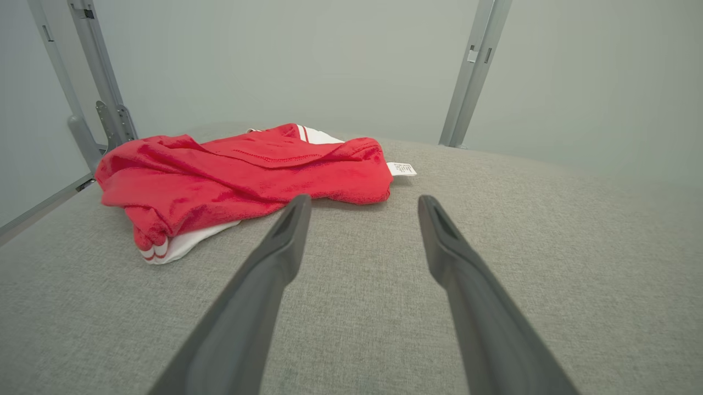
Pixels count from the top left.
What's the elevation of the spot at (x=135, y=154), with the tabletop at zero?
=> Its height is 4.9 centimetres.
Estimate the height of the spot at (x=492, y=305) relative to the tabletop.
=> Its height is 13.0 centimetres.
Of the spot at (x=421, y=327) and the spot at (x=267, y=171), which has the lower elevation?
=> It's the spot at (x=421, y=327).
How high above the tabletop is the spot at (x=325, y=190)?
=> Its height is 2.1 centimetres.
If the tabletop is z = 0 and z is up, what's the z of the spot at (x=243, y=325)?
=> It's 12.5 centimetres up.
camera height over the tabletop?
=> It's 18.7 centimetres up.
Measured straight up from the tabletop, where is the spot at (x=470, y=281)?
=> It's 12.8 centimetres up.
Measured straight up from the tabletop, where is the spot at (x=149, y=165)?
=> Its height is 4.0 centimetres.
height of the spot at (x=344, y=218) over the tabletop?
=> It's 0.0 centimetres up.
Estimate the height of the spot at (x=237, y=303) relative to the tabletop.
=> Its height is 12.6 centimetres.
